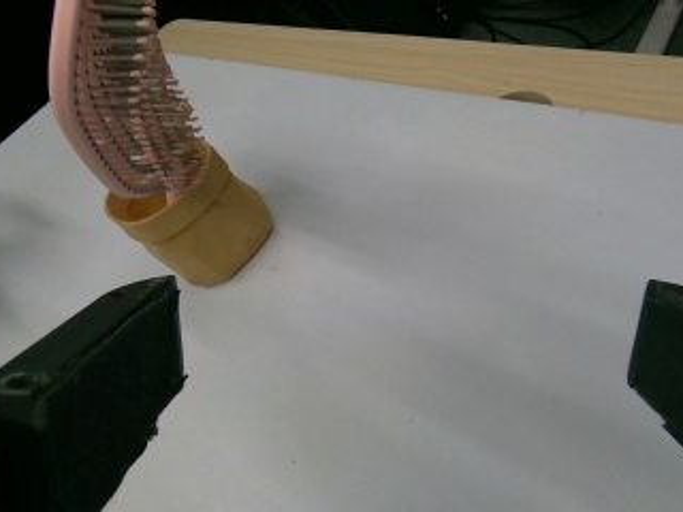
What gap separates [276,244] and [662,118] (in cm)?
27.4

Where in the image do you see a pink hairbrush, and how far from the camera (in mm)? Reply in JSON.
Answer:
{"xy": [120, 97], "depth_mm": 182}

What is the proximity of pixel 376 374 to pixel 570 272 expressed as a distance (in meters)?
0.121

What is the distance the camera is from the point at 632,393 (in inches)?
8.17

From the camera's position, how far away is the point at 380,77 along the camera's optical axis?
43.5cm

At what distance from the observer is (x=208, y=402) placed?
28.1 cm

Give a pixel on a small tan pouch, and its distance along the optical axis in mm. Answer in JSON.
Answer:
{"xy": [195, 225], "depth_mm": 287}

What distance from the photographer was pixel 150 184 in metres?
0.234

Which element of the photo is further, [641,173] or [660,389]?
[641,173]

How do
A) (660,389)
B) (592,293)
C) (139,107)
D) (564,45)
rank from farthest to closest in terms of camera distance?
(564,45), (592,293), (139,107), (660,389)

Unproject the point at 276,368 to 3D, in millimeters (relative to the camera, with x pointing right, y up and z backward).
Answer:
(-39, -67, -279)

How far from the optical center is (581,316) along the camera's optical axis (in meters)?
0.235

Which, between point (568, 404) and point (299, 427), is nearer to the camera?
point (568, 404)

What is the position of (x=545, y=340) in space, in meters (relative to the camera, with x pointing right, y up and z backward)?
(0.105, -0.043, -0.235)

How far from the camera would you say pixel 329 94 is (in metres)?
0.414

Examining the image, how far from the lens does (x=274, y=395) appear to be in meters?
0.269

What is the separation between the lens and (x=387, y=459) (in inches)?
9.00

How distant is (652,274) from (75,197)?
18.81 inches

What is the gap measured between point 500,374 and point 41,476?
0.701ft
